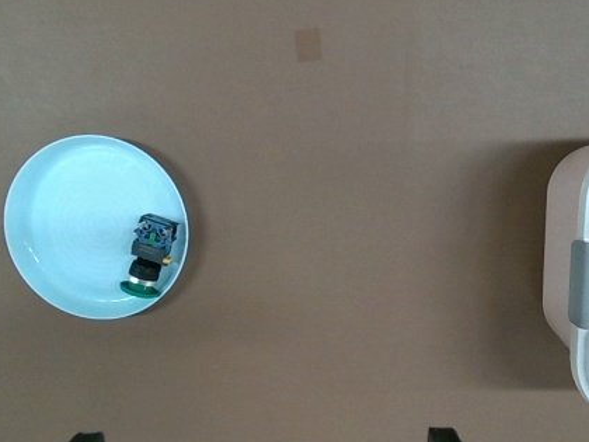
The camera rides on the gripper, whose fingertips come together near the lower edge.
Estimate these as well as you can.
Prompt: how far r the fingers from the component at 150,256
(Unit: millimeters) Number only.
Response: 390

